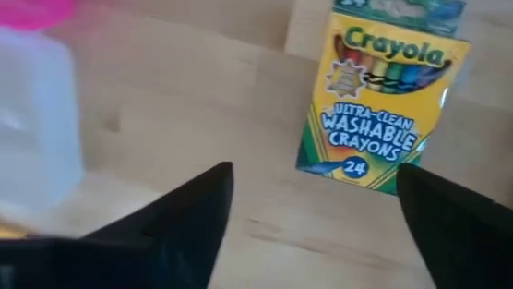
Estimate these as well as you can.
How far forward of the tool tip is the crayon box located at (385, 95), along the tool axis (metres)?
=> 0.059
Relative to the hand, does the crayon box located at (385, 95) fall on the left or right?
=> right
